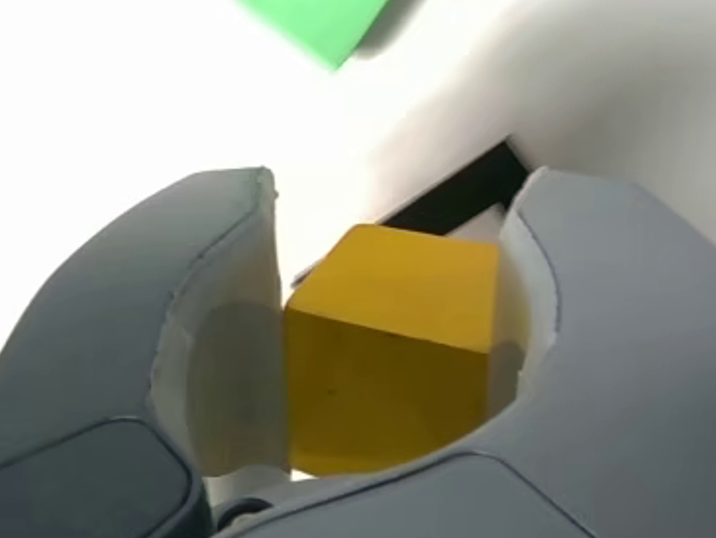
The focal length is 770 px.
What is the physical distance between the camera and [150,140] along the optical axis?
276 millimetres

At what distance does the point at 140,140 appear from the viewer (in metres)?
0.276

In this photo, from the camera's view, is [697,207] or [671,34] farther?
[697,207]

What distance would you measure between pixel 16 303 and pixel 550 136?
222mm

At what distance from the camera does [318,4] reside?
229 millimetres

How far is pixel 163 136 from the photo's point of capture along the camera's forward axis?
27.5cm

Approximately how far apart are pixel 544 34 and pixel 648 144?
0.051m

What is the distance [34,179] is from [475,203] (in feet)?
0.552

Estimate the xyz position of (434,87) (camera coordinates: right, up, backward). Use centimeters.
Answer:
(2.5, 6.1, -25.9)

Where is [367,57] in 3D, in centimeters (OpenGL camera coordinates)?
(0.3, 7.1, -25.7)

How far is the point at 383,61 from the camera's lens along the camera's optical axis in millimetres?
257

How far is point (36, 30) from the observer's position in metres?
0.262

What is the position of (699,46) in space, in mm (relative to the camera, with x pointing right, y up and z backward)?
(105, 69, -247)

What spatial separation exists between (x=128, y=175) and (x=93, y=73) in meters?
0.040

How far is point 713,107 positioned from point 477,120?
0.073m

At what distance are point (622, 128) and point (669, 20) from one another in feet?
0.117

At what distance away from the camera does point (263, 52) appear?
25.9cm

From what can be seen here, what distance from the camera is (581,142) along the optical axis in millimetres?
263

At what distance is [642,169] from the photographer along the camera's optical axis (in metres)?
0.265
